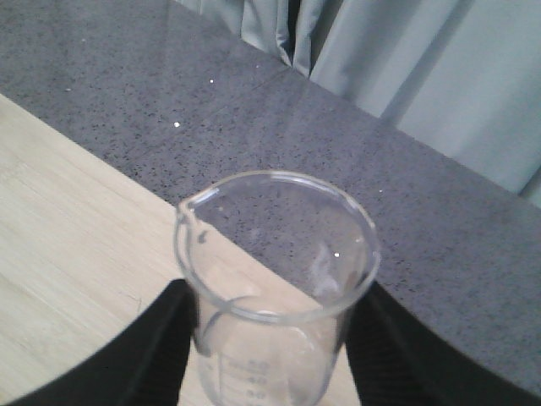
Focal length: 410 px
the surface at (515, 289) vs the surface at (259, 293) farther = surface at (515, 289)
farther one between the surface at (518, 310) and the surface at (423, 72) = surface at (423, 72)
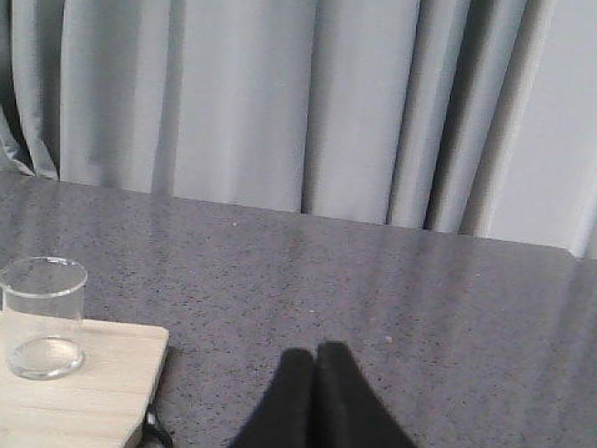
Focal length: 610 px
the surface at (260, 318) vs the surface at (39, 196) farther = surface at (39, 196)
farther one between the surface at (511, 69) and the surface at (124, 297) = surface at (511, 69)
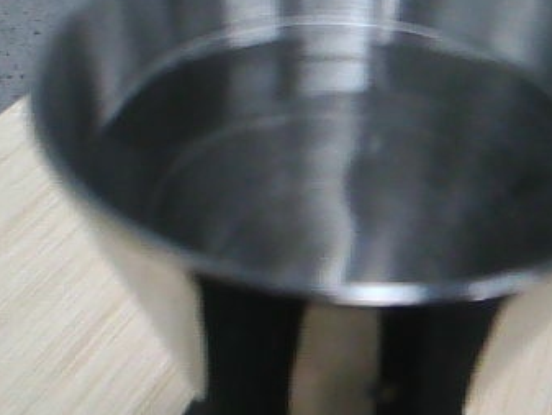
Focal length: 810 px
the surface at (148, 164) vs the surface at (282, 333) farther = surface at (148, 164)
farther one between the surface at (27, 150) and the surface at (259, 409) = surface at (27, 150)
